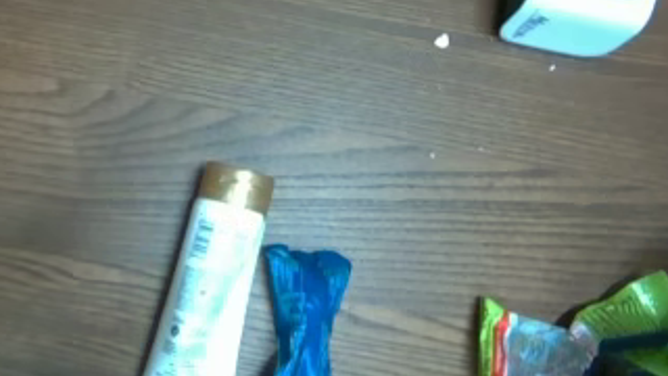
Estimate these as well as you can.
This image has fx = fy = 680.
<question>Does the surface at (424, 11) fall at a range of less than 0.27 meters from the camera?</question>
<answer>No</answer>
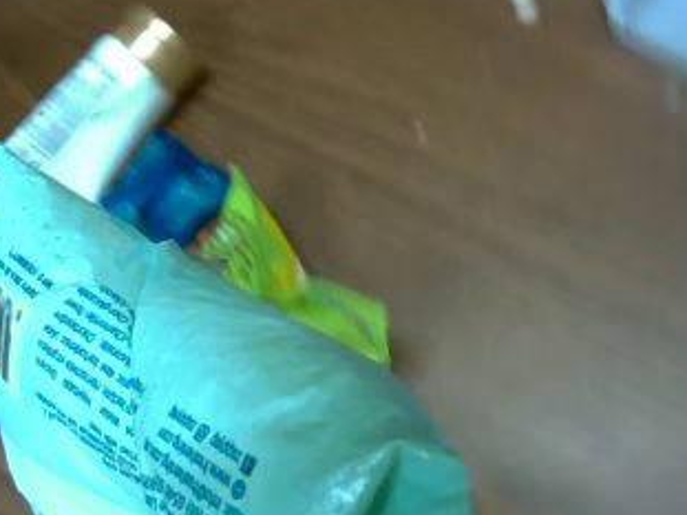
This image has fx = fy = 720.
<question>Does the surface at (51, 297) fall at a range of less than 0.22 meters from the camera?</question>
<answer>Yes</answer>
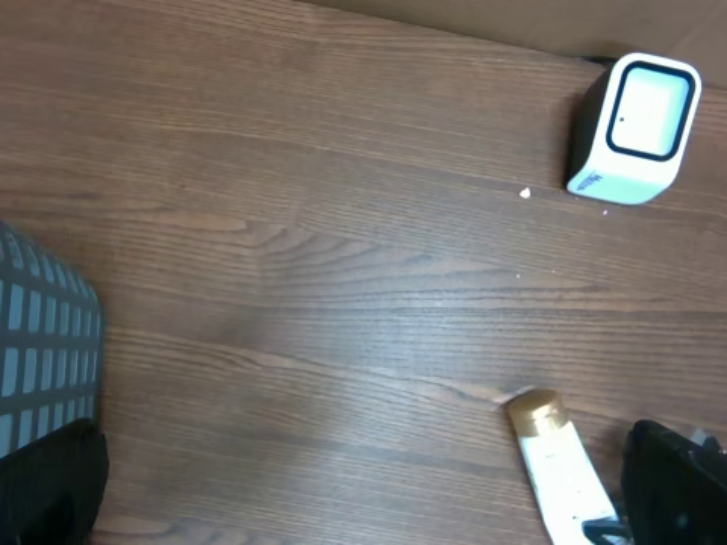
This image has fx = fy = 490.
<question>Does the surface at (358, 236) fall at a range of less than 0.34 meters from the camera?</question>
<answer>No</answer>
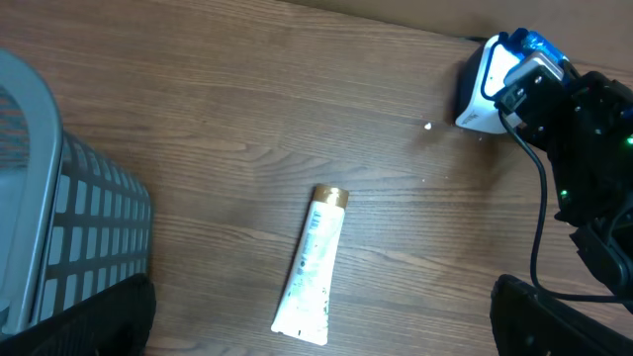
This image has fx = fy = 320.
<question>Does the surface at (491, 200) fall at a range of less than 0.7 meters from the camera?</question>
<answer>Yes</answer>
